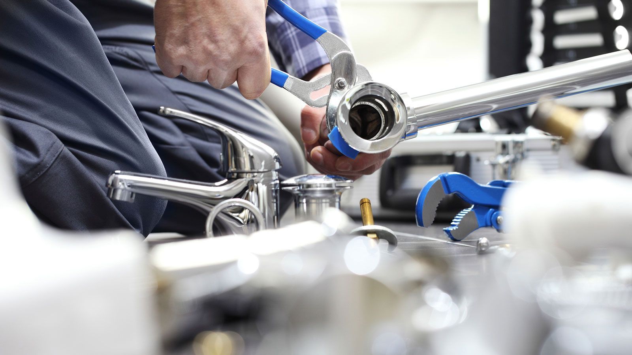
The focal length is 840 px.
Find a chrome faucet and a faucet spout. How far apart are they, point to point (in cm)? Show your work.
Chrome faucet: pixel (236, 185), depth ≈ 81.3 cm
Faucet spout: pixel (175, 189), depth ≈ 77.2 cm
Gap in the image plane ≈ 5.2 cm
Depth gap = 81.3 - 77.2 = 4.1 cm
Straight-line distance = √(gap in the image plane² + depth gap²) = √(5.2² + 4.1²) = 6.6 cm
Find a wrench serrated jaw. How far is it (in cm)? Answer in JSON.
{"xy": [429, 202], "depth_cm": 83.5}
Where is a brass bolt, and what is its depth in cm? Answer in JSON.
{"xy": [367, 215], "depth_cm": 81.7}
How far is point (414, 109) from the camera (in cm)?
74.1
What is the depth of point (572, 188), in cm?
52.1
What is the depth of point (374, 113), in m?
0.745
